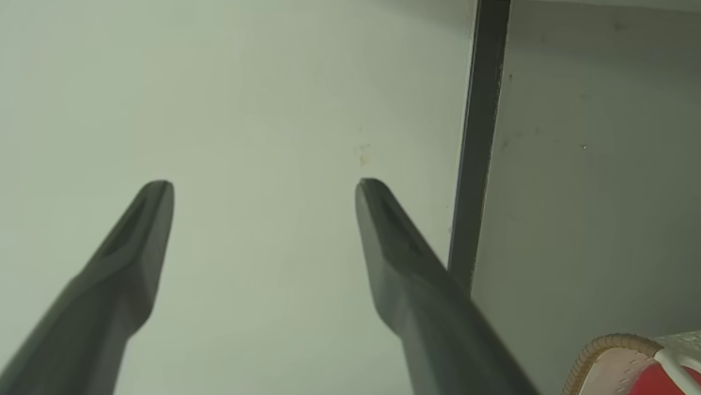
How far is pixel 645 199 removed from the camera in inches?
20.06

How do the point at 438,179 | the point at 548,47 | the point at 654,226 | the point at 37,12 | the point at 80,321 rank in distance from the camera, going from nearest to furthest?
the point at 80,321, the point at 37,12, the point at 654,226, the point at 548,47, the point at 438,179

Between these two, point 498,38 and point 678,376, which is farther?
point 498,38

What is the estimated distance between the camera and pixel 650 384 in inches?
17.09

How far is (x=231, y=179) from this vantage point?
595 millimetres

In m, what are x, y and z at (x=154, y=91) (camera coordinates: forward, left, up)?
(0.505, 0.231, 0.123)

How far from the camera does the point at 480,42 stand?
2.063 feet

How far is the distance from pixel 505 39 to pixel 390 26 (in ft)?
0.546

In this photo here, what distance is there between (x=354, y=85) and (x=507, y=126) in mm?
230

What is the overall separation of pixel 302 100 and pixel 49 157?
31.7 cm

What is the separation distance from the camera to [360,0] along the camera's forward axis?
0.545m

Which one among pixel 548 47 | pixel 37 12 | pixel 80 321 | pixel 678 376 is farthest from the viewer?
pixel 548 47

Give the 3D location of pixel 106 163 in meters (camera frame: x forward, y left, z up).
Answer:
(0.523, 0.298, 0.039)

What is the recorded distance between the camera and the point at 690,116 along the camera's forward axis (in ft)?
1.468

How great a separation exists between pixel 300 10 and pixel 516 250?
1.502ft

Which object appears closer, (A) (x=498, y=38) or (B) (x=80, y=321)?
(B) (x=80, y=321)

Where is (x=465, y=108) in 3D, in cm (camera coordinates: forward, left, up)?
(67.6, -16.3, 12.8)

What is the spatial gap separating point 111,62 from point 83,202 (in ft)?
0.602

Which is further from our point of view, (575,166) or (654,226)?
(575,166)

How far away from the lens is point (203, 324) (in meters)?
0.687

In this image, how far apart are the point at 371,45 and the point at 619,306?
413mm

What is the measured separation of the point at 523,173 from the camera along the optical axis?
0.662m

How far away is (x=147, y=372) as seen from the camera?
69.1 centimetres
